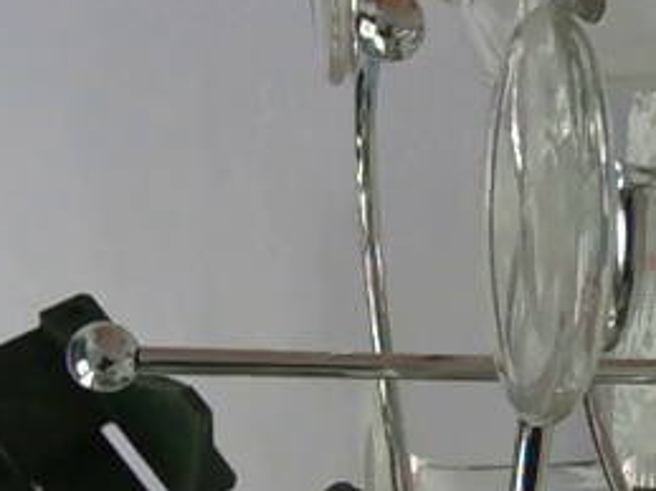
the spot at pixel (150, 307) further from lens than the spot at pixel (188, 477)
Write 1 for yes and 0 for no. 1
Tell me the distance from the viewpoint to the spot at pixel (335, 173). Somewhere near 84.3cm.
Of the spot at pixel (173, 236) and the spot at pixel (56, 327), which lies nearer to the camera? The spot at pixel (56, 327) sits closer.
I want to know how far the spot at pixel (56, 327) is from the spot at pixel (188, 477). It comes to 8.8cm.
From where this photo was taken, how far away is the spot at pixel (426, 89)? Approximately 84.4cm.
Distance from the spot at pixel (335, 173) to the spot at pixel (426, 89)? ~9.4cm
